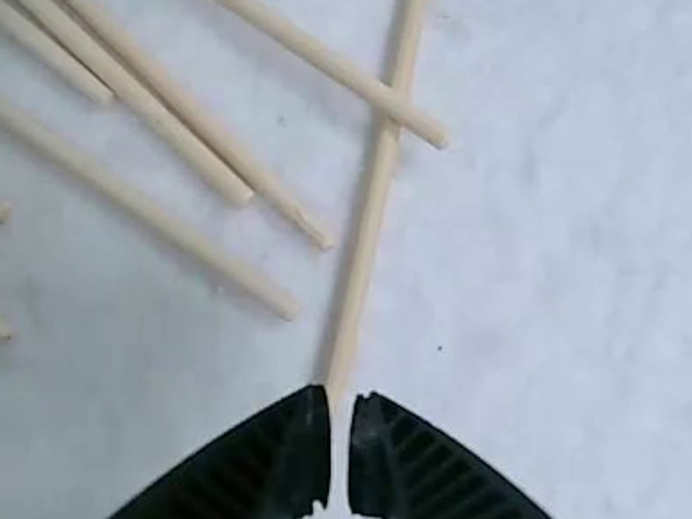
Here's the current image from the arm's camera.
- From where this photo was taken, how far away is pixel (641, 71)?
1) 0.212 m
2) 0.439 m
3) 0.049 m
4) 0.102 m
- 1)
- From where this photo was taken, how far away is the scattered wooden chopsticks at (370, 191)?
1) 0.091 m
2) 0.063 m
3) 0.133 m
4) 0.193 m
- 4)
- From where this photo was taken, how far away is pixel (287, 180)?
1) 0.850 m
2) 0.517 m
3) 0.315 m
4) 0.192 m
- 4)
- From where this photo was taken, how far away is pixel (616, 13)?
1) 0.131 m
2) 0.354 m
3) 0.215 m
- 3)
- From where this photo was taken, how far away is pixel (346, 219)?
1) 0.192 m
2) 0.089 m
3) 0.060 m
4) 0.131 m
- 1)
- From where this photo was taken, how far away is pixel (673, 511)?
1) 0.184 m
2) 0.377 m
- 1)
